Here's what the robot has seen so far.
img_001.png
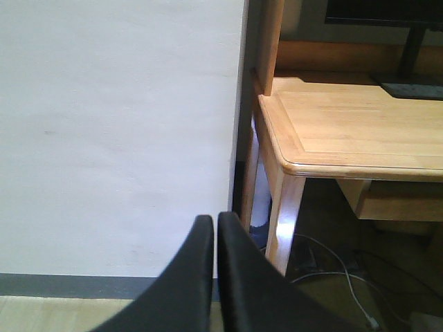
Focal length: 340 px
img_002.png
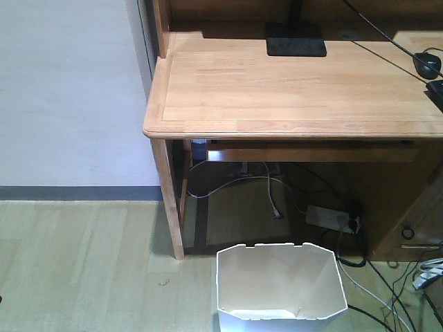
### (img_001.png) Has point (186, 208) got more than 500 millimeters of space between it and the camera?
Yes

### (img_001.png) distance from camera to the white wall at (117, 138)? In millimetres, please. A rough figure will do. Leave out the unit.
838

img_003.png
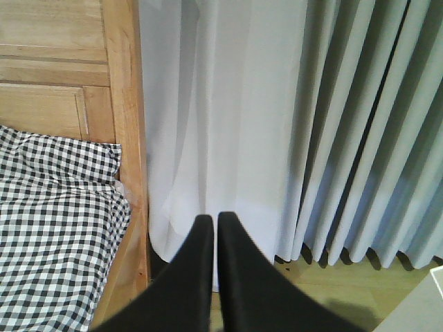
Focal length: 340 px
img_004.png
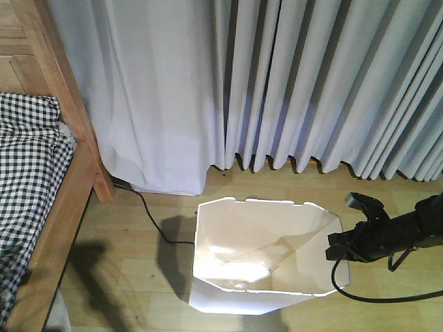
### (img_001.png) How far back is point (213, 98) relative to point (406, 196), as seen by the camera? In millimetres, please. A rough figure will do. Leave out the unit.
205

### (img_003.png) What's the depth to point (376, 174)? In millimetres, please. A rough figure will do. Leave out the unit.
1173

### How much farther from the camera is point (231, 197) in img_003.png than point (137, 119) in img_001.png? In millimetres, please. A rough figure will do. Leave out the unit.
208

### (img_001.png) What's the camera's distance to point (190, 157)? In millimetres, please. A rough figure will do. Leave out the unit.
865

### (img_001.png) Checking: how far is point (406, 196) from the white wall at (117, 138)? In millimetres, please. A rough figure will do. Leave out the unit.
625

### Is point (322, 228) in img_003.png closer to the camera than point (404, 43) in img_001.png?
No

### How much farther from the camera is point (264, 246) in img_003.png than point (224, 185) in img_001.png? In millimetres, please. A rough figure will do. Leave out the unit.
172

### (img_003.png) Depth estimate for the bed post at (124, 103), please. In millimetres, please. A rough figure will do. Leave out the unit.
815

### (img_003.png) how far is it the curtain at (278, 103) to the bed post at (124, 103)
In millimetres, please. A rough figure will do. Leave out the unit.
396

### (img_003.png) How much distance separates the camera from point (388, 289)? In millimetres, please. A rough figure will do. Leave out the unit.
1275

